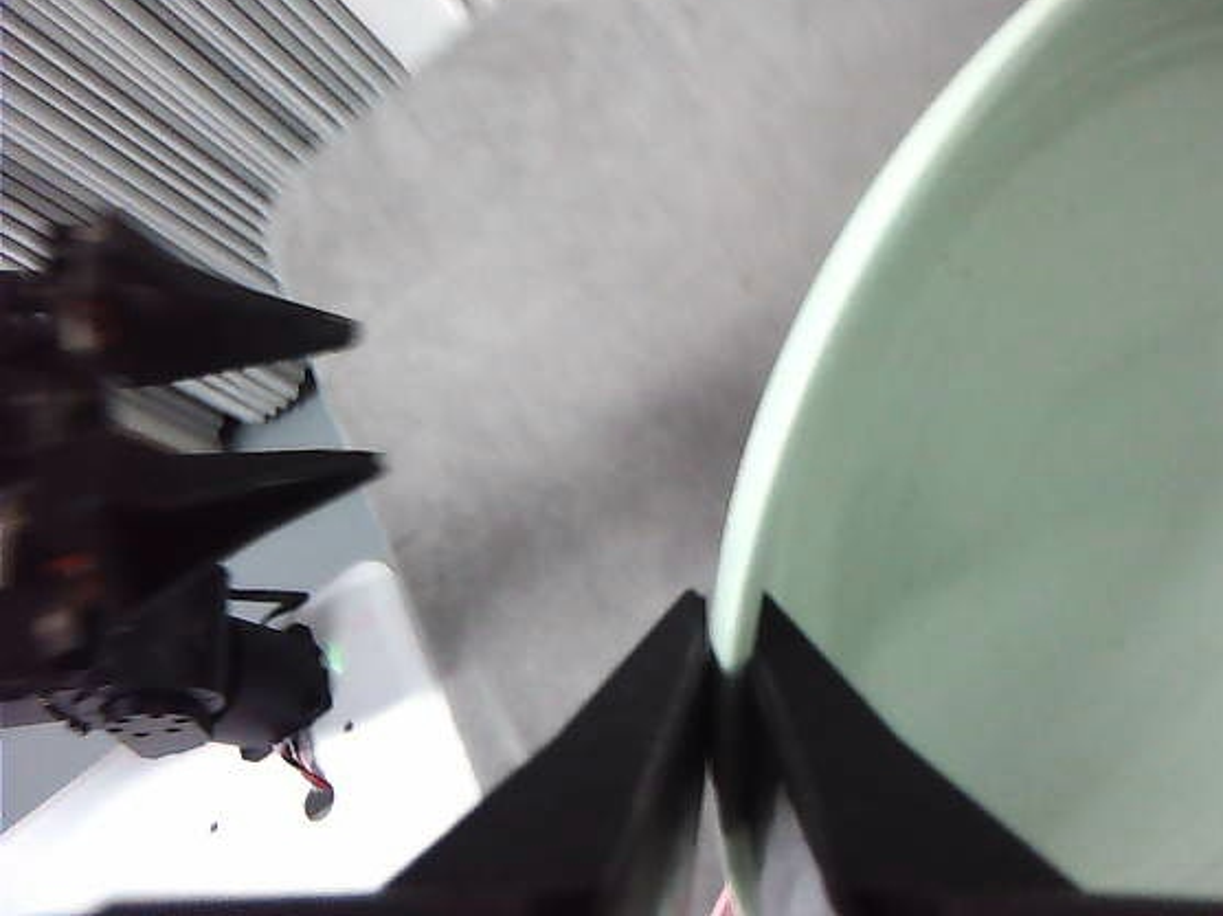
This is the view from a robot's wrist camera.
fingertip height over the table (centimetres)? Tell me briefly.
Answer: The drop is 32.5 centimeters.
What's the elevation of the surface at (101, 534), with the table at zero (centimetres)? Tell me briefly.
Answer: Its height is 27.0 centimeters.
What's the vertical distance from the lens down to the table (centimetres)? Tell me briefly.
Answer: It's 44.0 centimeters up.
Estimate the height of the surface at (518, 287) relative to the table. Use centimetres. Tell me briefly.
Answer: It's 0.0 centimeters up.
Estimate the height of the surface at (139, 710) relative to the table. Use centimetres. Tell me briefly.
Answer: Its height is 11.6 centimeters.
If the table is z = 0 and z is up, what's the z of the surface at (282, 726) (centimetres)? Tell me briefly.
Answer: It's 2.5 centimeters up.
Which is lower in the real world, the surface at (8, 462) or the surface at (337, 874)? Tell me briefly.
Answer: It's the surface at (337, 874).
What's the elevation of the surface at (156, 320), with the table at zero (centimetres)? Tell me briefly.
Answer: It's 27.1 centimeters up.
